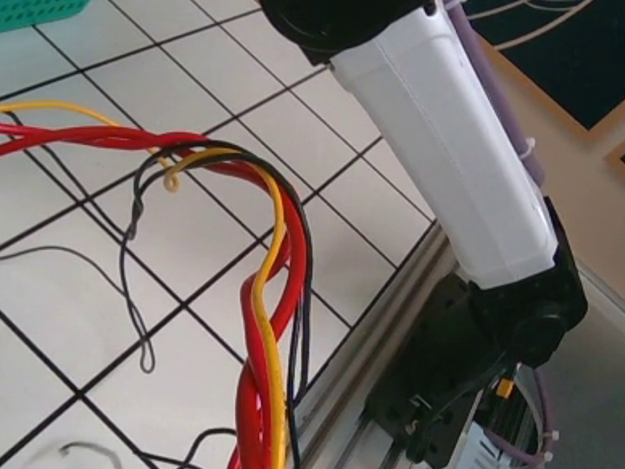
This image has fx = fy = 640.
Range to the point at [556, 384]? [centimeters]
approx. 59.5 cm
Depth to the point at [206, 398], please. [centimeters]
approx. 38.4 cm
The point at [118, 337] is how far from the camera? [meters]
approx. 0.377 m
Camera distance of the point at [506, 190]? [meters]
approx. 0.360 m
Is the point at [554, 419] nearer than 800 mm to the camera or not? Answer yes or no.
yes
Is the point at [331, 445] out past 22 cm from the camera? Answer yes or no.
yes
